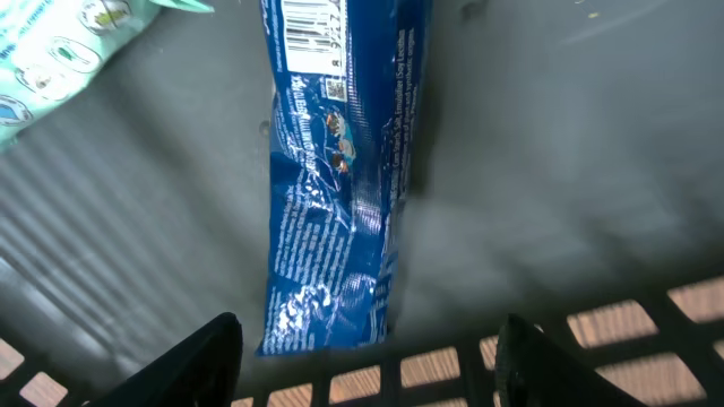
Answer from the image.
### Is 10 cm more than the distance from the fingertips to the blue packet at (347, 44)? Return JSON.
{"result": true}

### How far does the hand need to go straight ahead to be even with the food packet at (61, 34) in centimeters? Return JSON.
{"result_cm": 3.8}

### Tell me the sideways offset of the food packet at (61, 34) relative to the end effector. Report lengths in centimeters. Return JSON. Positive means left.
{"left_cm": 8.1}

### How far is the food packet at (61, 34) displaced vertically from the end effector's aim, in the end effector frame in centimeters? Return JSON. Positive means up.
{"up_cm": 7.0}

